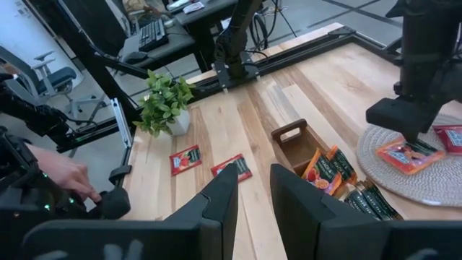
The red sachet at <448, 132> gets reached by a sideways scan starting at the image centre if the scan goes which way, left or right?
Right
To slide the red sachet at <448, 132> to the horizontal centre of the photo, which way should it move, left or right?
Left
